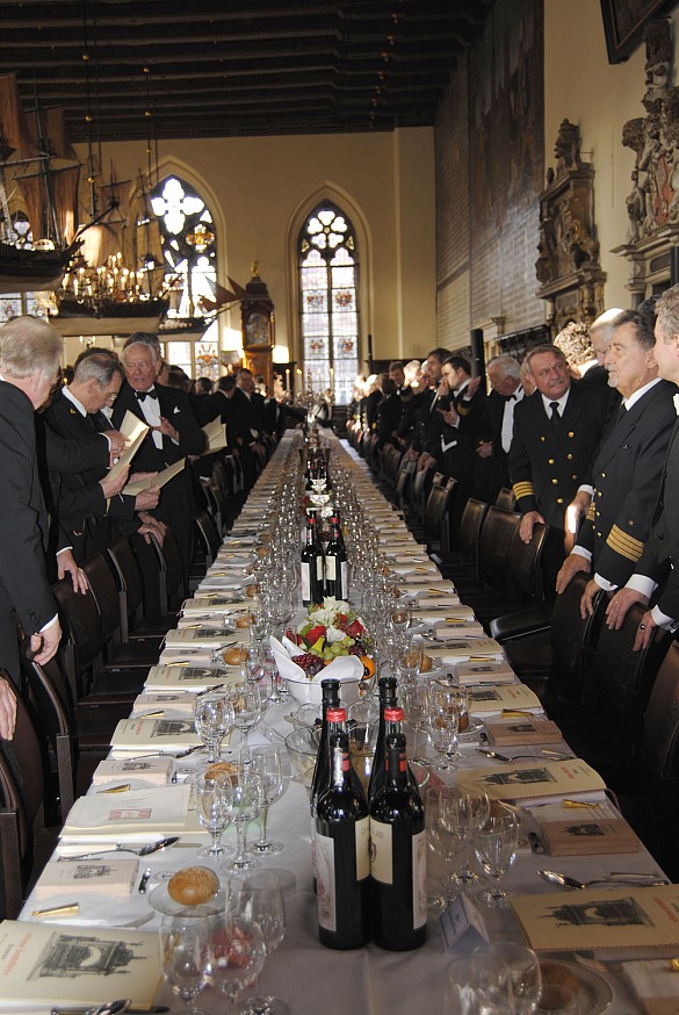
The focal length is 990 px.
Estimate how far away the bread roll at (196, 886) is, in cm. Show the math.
Opposite edges: (167, 886), (219, 886)
True size ~ 8.1 cm
Size in pixels = 219 - 167 = 52 px
Depth = focal length * true size / size in pixels = 990 * 8.1 / 52 = 154.2 cm
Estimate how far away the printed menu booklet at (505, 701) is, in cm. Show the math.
Opposite edges: (467, 703), (538, 698)
True size ~ 18.6 cm
Size in pixels = sqrt((538 - 467)**2 + (703 - 698)**2) = 71 px
Depth = focal length * true size / size in pixels = 990 * 18.6 / 71 = 259.4 cm
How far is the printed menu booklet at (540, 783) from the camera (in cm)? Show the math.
Opposite edges: (459, 787), (597, 772)
True size ~ 29.1 cm
Size in pixels = sqrt((597 - 459)**2 + (787 - 772)**2) = 139 px
Depth = focal length * true size / size in pixels = 990 * 29.1 / 139 = 207.3 cm
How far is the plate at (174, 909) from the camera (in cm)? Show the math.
Opposite edges: (147, 896), (224, 907)
True size ~ 12.0 cm
Size in pixels = sqrt((224 - 147)**2 + (907 - 896)**2) = 78 px
Depth = focal length * true size / size in pixels = 990 * 12.0 / 78 = 152.3 cm
